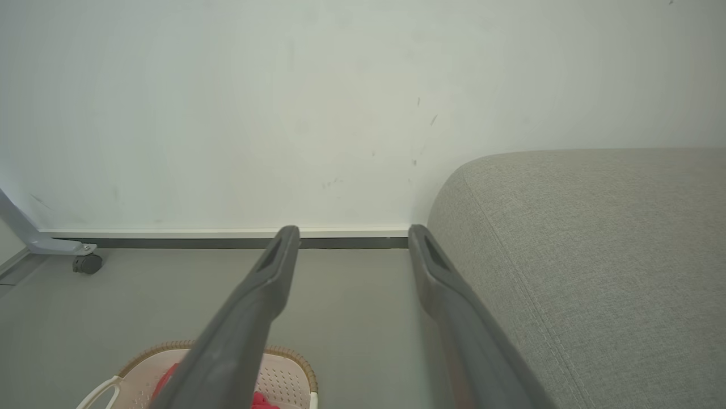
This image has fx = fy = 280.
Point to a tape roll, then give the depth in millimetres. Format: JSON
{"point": null, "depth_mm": null}
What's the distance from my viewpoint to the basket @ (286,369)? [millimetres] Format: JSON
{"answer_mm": 406}
